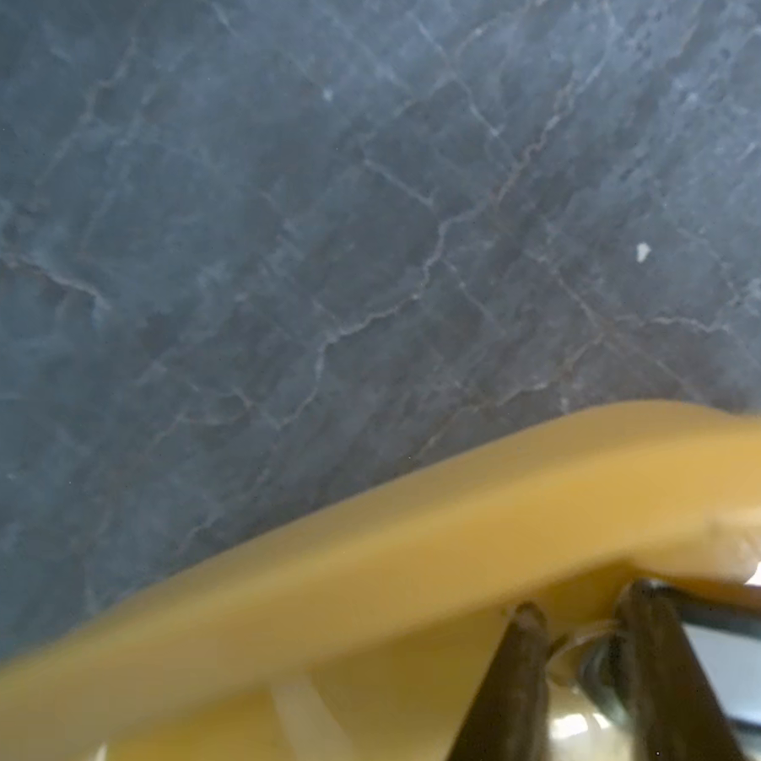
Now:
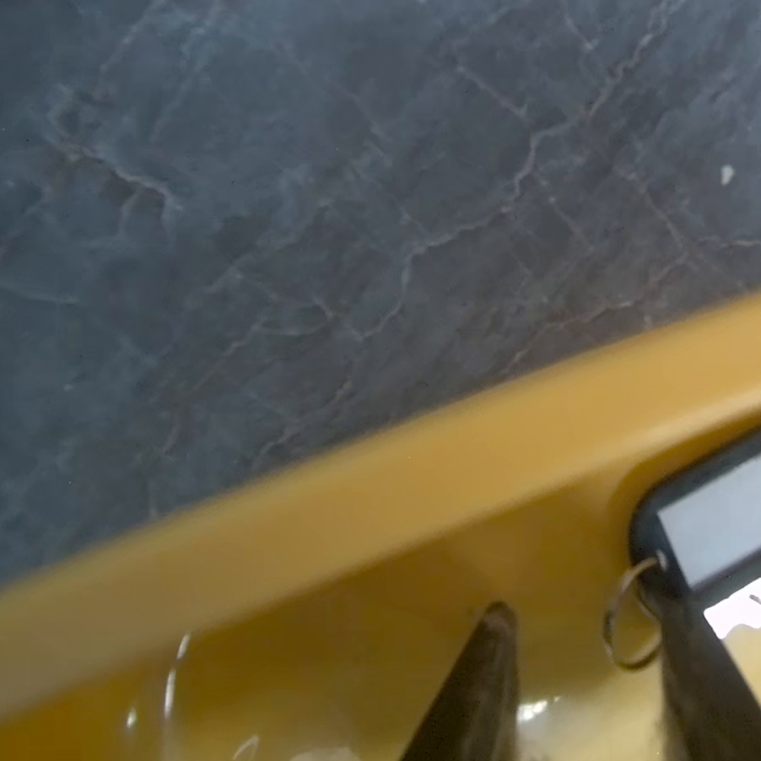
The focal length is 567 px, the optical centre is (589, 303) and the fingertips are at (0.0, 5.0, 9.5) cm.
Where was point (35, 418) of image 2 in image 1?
out of view
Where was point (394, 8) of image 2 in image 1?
[301, 109]
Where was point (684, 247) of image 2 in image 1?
[600, 327]
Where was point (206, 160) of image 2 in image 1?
[130, 262]
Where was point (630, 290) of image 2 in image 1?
[545, 372]
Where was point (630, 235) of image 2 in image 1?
[543, 317]
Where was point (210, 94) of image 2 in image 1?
[133, 200]
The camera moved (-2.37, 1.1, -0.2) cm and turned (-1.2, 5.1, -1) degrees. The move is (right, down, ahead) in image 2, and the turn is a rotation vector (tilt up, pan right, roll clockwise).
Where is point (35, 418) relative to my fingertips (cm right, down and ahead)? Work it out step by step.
Match in image 1: out of view, so can't triangulate
Depth by eye ~ 8.7 cm
Right of the camera ~ -8.5 cm
Down from the camera ~ 1.6 cm
From the fingertips = (right, down, depth) - fingertips = (-8.5, 1.6, 8.7) - (0.0, 5.0, 9.5) = (-8.5, -3.4, -0.8) cm
Is that point where the fingertips would close? no
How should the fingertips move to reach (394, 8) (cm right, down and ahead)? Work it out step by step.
Match in image 1: (301, 109)
Lens distortion: small
Without the rotation = (301, 109) rotated by (1.2, -5.1, 1) degrees = (236, 79)
Parallax in x = 236 - 394 = -158 px
Pixels from centre = 236 - 589 = -353 px
Depth = (focal length * move right - pixels from centre * move ahead) / parallax = (567 * (-2.37) - (-353) * (-0.2)) / (-158) = (-1343.79 - 70.6) / (-158) = -1414.39 / (-158) = 9.0 cm
Right of the camera ~ -3.1 cm
Down from the camera ~ -4.4 cm
From the fingertips = (right, down, depth) - fingertips = (-3.1, -4.4, 9.0) - (0.0, 5.0, 9.5) = (-3.1, -9.4, -0.5) cm
Is that point where the fingertips would close? no
